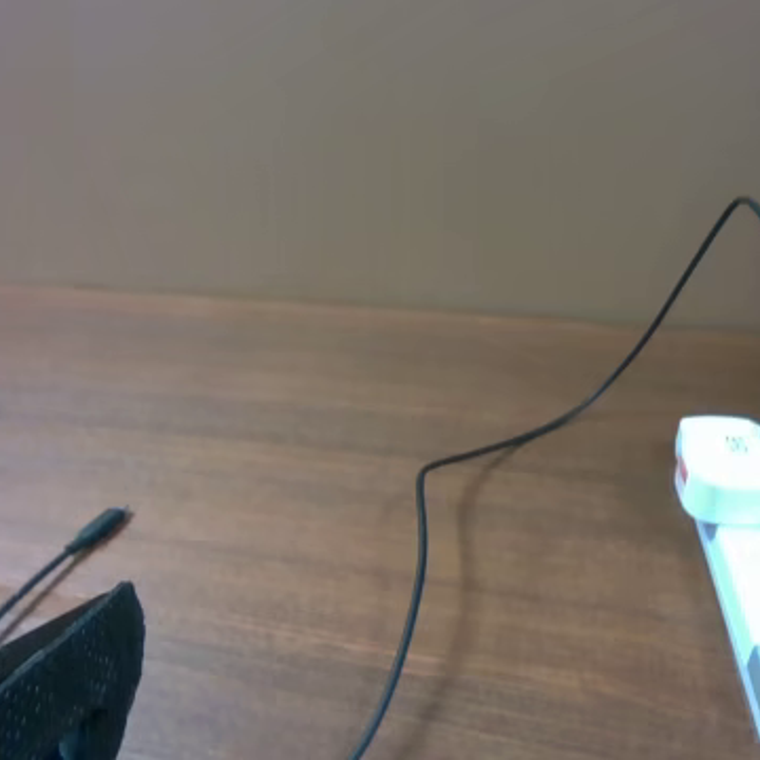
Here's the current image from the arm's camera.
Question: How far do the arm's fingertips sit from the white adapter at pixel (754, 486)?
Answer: The fingertips are 26.1 cm from the white adapter at pixel (754, 486).

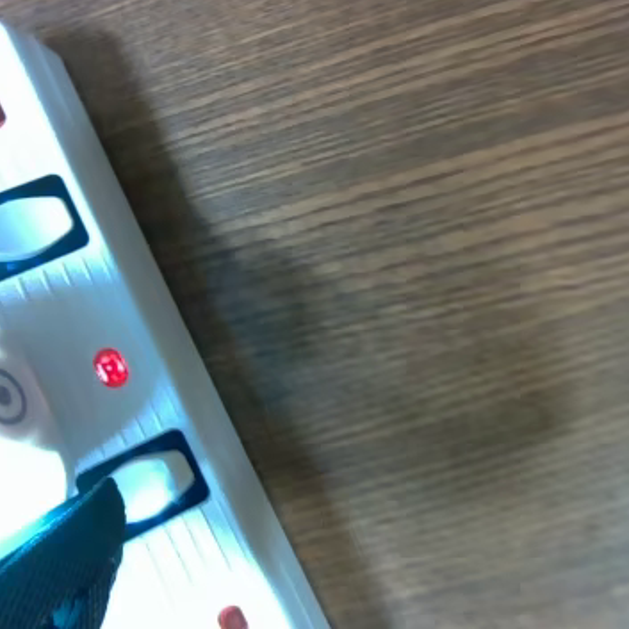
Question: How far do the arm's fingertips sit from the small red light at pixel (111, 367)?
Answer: The fingertips are 6.1 cm from the small red light at pixel (111, 367).

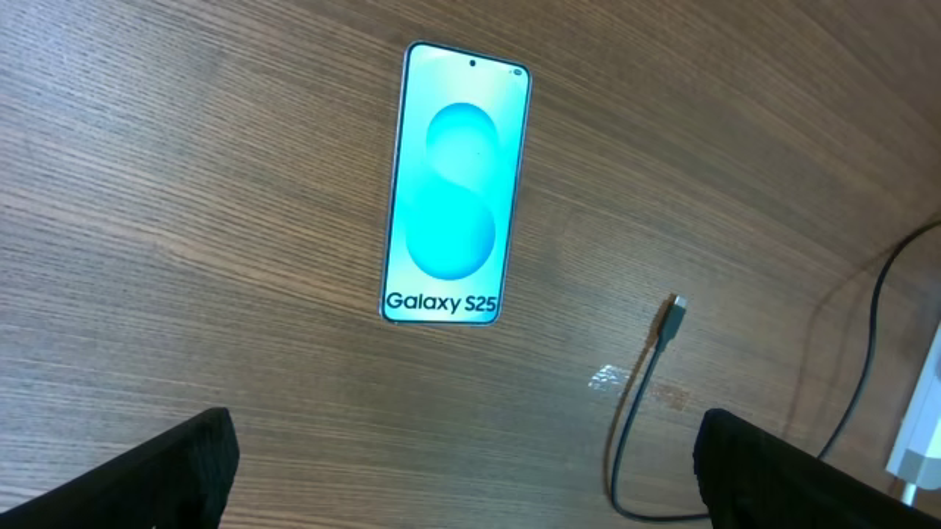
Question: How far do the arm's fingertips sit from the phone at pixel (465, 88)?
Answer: The fingertips are 20.1 cm from the phone at pixel (465, 88).

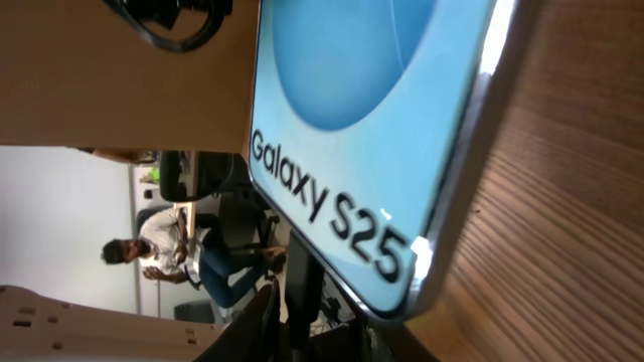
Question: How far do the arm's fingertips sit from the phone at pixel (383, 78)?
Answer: The fingertips are 6.8 cm from the phone at pixel (383, 78).

